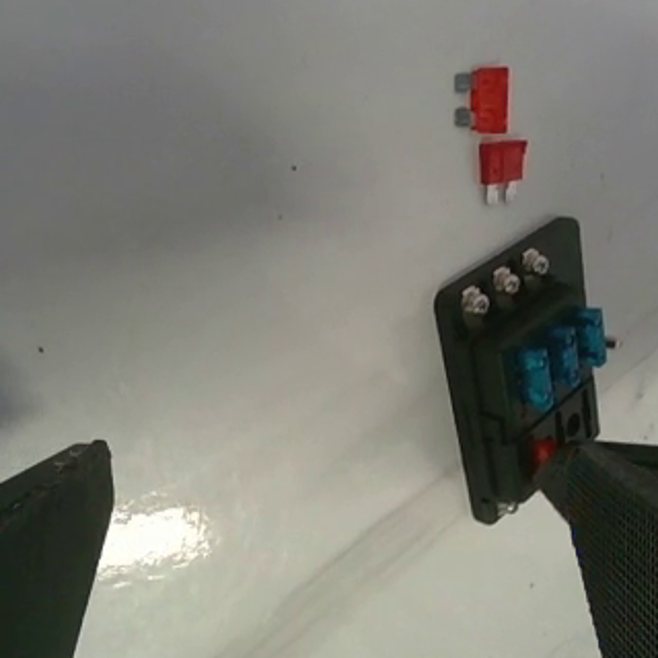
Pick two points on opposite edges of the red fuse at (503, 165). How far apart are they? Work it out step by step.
Actual size ≈ 1.9 cm
Edge pixels: (503, 140), (503, 200)
Size in the image = 200 - 140 = 60 px
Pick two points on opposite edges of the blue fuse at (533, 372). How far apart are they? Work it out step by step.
Actual size ≈ 1.9 cm
Edge pixels: (529, 347), (539, 410)
Size in the image = √((539 - 529)² + (410 - 347)²) = 64 px
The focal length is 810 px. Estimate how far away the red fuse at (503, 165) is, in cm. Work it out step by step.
Distance from the camera = focal length · actual size / size in the image = 810 · 1.9 / 60 = 25.6 cm
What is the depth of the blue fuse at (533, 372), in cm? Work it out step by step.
Distance from the camera = focal length · actual size / size in the image = 810 · 1.9 / 64 = 24.0 cm
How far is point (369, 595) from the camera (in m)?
0.241
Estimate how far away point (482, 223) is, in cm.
24.4
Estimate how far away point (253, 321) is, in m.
0.194
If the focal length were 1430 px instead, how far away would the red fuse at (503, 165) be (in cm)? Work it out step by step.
Distance from the camera = focal length · actual size / size in the image = 1430 · 1.9 / 60 = 45.3 cm
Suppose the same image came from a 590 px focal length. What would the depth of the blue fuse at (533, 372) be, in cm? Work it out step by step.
Distance from the camera = focal length · actual size / size in the image = 590 · 1.9 / 64 = 17.5 cm
